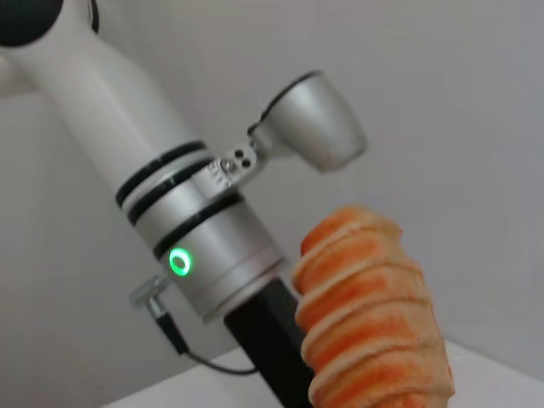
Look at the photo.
<question>is the spot at (x=431, y=276) further away than 400 millimetres from cam
Write 1 for yes and 0 for no.</question>
<answer>1</answer>
<question>Estimate how far from the lens the spot at (x=407, y=235) is. Use mm.</question>
<answer>approx. 626 millimetres</answer>
<question>Find the distance between the spot at (x=407, y=235) and the spot at (x=431, y=276). Use mm.</question>
<answer>approx. 55 millimetres</answer>
